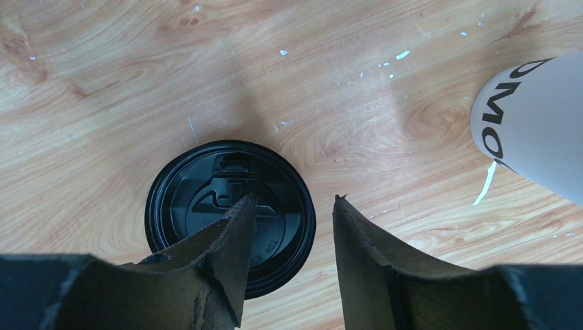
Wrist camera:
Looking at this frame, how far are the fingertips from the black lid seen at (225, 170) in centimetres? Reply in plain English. Approximately 4.3 cm.
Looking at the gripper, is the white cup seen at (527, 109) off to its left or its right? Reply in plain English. It's right for the white cup seen at (527, 109).
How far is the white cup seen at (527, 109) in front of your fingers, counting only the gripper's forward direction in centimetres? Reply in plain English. Still 3.0 cm.
